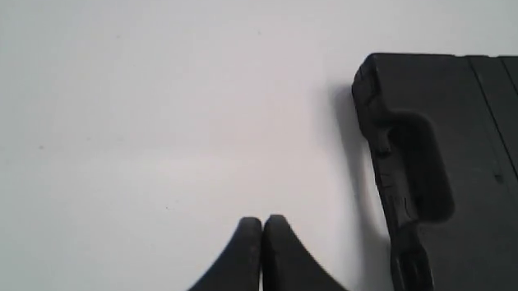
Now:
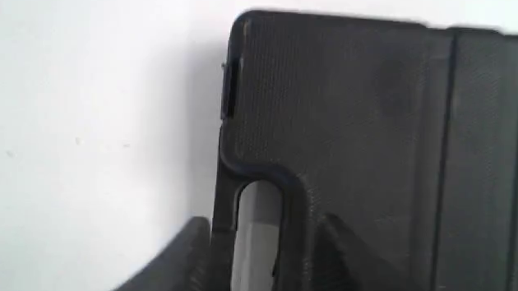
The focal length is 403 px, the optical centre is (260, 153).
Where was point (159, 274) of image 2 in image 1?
on the gripper
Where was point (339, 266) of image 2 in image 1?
on the gripper
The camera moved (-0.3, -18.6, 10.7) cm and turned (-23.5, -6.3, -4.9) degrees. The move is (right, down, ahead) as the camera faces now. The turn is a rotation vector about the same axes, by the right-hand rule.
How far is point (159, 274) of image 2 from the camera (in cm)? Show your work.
In image 1: it moves with the camera, so can't triangulate
Depth ≈ 8.2 cm
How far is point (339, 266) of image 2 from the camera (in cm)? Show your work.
In image 1: it moves with the camera, so can't triangulate
Depth ≈ 10.7 cm
